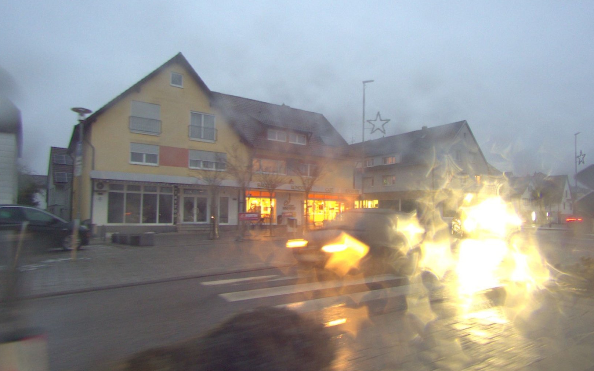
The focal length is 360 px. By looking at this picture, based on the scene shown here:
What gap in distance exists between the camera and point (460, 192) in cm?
4573

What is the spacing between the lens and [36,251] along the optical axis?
10.0 metres

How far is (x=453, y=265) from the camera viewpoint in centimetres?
873

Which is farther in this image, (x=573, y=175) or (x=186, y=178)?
(x=186, y=178)

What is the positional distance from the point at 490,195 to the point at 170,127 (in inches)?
1745

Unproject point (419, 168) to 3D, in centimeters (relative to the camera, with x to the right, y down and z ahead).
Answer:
(1529, -194, 4531)

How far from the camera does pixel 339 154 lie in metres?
35.0

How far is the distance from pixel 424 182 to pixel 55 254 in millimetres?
41640

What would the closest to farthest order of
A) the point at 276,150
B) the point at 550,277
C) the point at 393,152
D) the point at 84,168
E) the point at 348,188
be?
the point at 550,277 < the point at 84,168 < the point at 276,150 < the point at 348,188 < the point at 393,152

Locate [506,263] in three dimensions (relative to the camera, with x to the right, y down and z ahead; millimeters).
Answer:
(5248, 1893, 9090)

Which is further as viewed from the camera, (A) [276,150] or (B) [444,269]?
(A) [276,150]

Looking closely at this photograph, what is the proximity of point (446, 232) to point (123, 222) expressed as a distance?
2038 cm

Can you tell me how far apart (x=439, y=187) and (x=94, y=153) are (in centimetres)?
3623

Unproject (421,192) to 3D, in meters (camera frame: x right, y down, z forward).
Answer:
(15.46, 0.82, 45.11)

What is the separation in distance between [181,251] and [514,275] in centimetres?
833

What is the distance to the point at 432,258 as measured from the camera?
9.63m

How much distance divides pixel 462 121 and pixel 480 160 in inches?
238

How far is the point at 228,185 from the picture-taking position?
28827mm

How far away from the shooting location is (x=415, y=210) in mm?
43703

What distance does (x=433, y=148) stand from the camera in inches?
1764

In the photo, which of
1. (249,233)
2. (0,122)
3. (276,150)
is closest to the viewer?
(249,233)

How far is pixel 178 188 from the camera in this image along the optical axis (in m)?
27.1

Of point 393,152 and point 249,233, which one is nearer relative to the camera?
point 249,233
